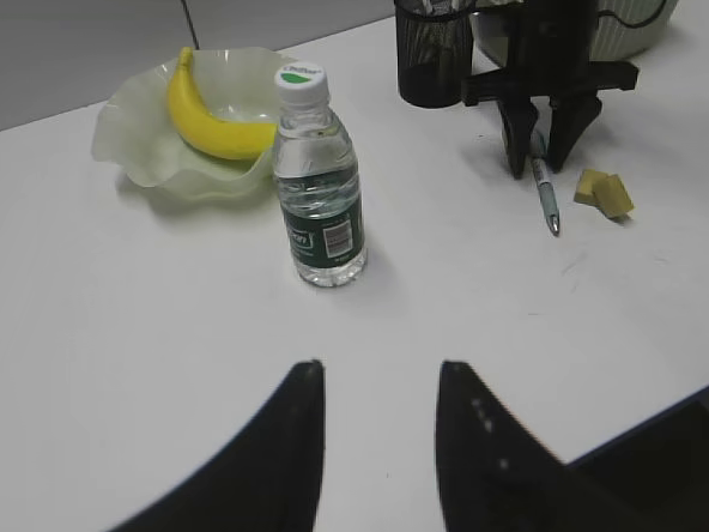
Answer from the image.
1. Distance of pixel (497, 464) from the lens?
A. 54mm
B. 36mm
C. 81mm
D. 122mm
C.
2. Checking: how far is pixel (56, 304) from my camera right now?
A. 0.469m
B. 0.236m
A.
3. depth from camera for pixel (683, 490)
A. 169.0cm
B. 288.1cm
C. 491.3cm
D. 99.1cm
D.
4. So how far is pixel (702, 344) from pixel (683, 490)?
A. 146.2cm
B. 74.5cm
B.
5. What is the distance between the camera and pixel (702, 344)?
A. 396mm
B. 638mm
A.
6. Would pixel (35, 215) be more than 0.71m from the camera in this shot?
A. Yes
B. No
B.
